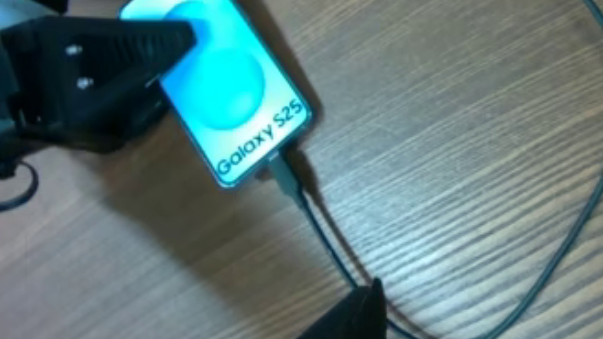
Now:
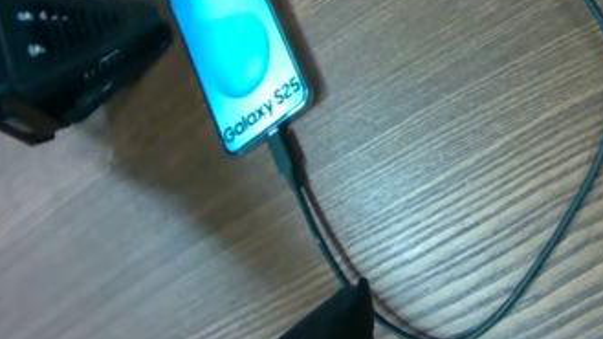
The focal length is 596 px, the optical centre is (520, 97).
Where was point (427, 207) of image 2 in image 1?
[444, 215]
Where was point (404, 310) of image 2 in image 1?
[417, 316]
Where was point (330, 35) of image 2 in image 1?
[354, 47]
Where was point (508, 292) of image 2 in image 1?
[520, 299]
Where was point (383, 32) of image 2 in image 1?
[405, 45]
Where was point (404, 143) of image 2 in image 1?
[422, 153]
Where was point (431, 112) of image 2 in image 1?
[449, 123]
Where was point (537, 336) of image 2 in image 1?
out of view
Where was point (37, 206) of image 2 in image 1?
[65, 208]
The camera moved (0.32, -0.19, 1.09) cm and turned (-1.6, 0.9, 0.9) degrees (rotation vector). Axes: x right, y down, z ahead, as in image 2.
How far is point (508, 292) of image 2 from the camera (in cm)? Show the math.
In image 1: (520, 299)
Lens distortion: small
Without the rotation = (520, 299) rotated by (1.6, -0.9, -0.9) degrees = (514, 281)
Shift in y = 281 − 292 = -11 px
Pixels from centre = 281 − 97 = 184 px
Depth = (focal length × move down − pixels from centre × move ahead) ÷ shift = (596 × (-0.19) − 184 × 1.09) ÷ (-11) = (-113.24 − 200.56) ÷ (-11) = -313.8 ÷ (-11) = 28.5 cm
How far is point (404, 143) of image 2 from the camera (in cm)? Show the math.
In image 1: (422, 153)
Lens distortion: small
Without the rotation = (422, 153) rotated by (1.6, -0.9, -0.9) degrees = (413, 138)
Shift in x = 413 − 404 = 9 px, too small to triangulate
Depth ≈ 30.8 cm
